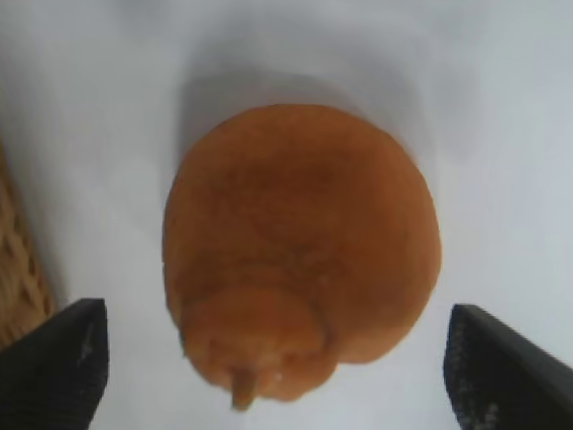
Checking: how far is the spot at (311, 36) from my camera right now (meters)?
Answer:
0.145 meters
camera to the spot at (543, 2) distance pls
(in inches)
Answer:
4.8 inches
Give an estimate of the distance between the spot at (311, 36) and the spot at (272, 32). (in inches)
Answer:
0.4 inches
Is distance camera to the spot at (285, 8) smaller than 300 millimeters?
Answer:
yes
